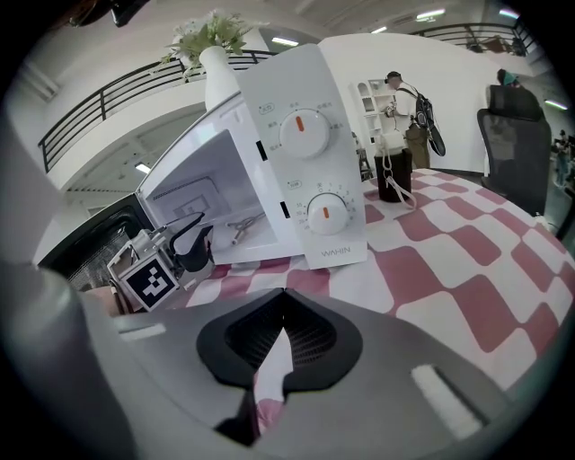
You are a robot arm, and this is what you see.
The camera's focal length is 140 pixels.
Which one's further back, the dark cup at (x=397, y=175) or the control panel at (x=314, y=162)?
the dark cup

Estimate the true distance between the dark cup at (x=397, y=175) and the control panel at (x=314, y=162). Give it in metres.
0.242 m

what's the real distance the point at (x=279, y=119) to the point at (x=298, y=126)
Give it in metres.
0.026 m

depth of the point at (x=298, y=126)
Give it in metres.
0.085 m

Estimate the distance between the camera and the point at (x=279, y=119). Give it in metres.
0.097 m

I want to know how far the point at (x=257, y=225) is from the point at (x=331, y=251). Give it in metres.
0.204 m

